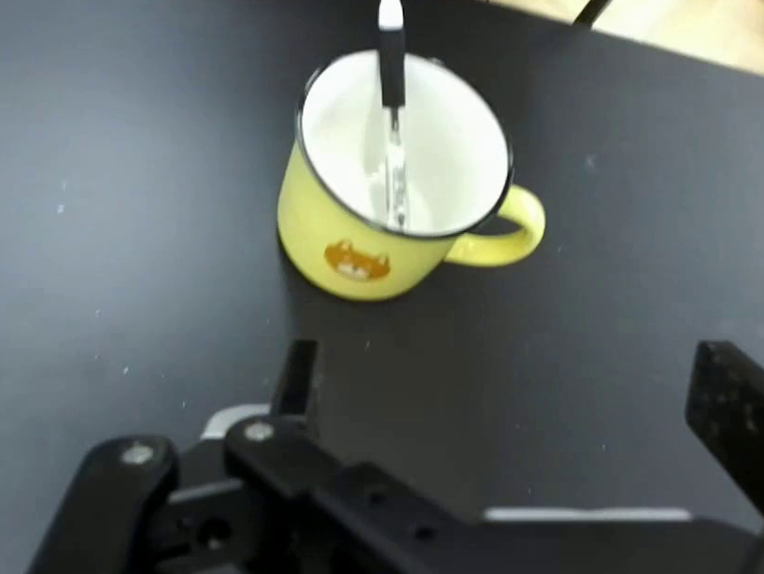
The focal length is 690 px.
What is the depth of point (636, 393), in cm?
37.4
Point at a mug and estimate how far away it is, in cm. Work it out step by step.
Location: (364, 260)
Endpoints: (279, 201), (505, 137)
Apparent size = sqrt((505 - 279)^2 + (201 - 137)^2) = 235 px
True size ≈ 10.5 cm
Depth = focal length * true size / apparent size = 690 * 10.5 / 235 = 30.8 cm
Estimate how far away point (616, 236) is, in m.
0.415
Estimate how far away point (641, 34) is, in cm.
179.2
